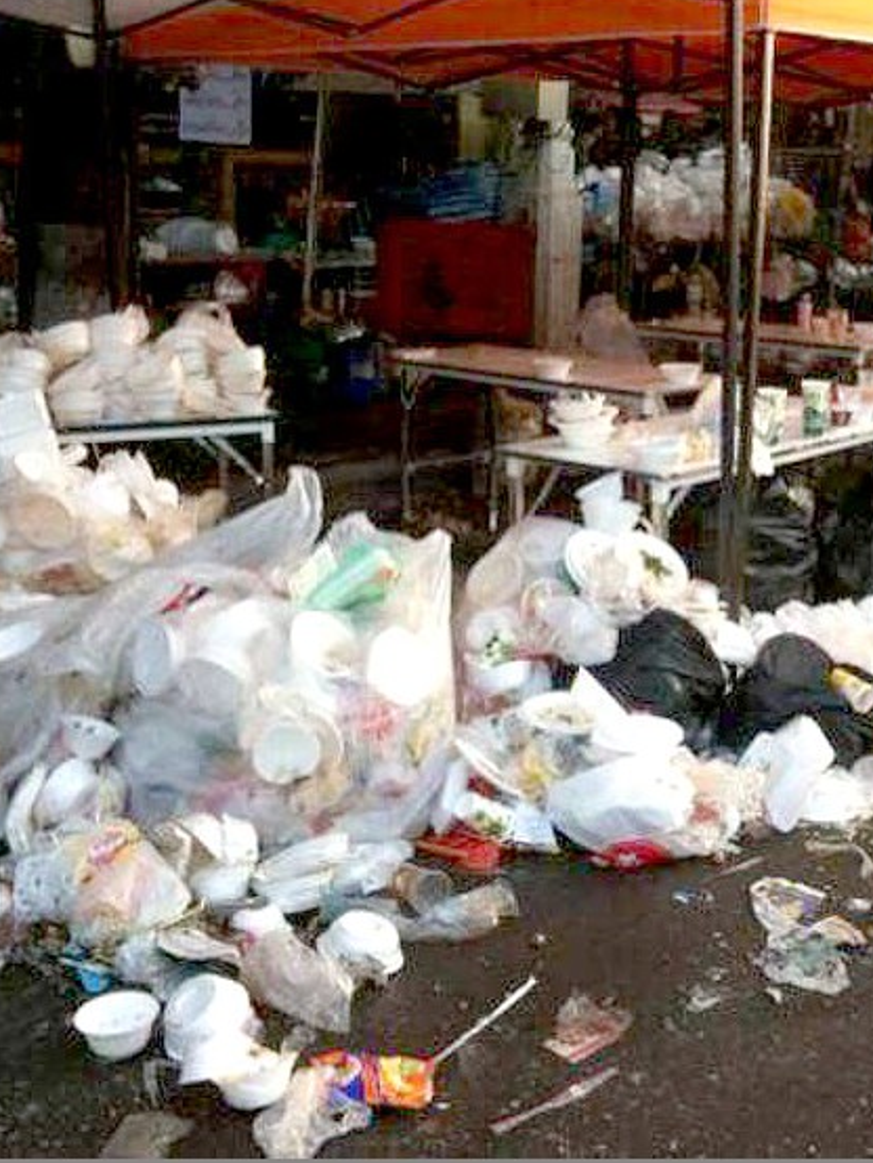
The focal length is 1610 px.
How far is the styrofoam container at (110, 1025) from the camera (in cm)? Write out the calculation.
Opposite edges: (71, 1021), (157, 1021)
Actual size ≈ 19.1 cm
Size in the image = 157 − 71 = 86 px
Depth = focal length × actual size ÷ size in the image = 1610 × 19.1 ÷ 86 = 357.6 cm
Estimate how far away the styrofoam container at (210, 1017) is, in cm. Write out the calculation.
Opposite edges: (162, 1029), (251, 997)
Actual size ≈ 20.6 cm
Size in the image = √((251 − 162)² + (1029 − 997)²) = 95 px
Depth = focal length × actual size ÷ size in the image = 1610 × 20.6 ÷ 95 = 349.1 cm
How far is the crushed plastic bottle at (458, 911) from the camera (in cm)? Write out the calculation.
Opposite edges: (401, 937), (517, 898)
Actual size ≈ 31.7 cm
Size in the image = √((517 − 401)² + (937 − 898)²) = 122 px
Depth = focal length × actual size ÷ size in the image = 1610 × 31.7 ÷ 122 = 418.3 cm
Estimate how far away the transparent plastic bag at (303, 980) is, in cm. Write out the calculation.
Opposite edges: (242, 940), (350, 1026)
Actual size ≈ 32.1 cm
Size in the image = √((350 − 242)² + (1026 − 940)²) = 138 px
Depth = focal length × actual size ÷ size in the image = 1610 × 32.1 ÷ 138 = 374.5 cm
